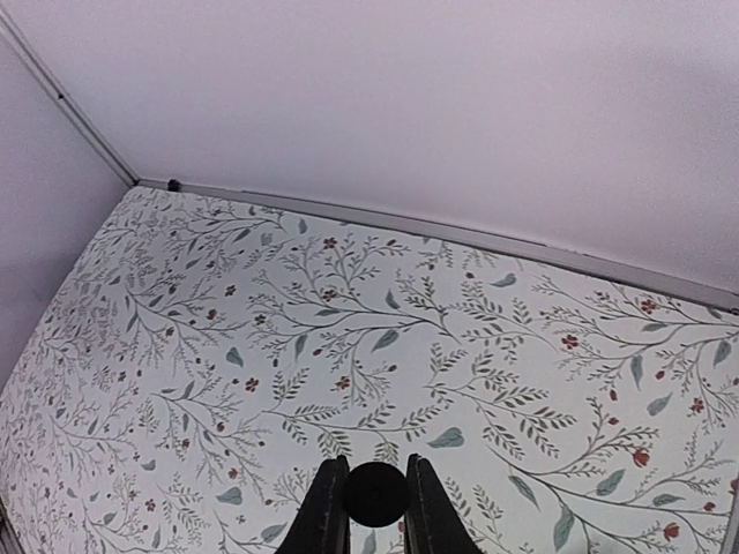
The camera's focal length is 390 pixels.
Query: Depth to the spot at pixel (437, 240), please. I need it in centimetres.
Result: Approx. 43.8 centimetres
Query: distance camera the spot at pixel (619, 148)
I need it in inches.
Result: Approx. 10.4 inches
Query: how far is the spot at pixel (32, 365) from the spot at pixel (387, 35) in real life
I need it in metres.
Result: Approx. 0.831 metres
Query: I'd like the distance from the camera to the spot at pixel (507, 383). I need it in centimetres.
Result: Approx. 32.9 centimetres
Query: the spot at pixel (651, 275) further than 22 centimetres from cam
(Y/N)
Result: Y
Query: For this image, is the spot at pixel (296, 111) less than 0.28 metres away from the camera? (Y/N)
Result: N
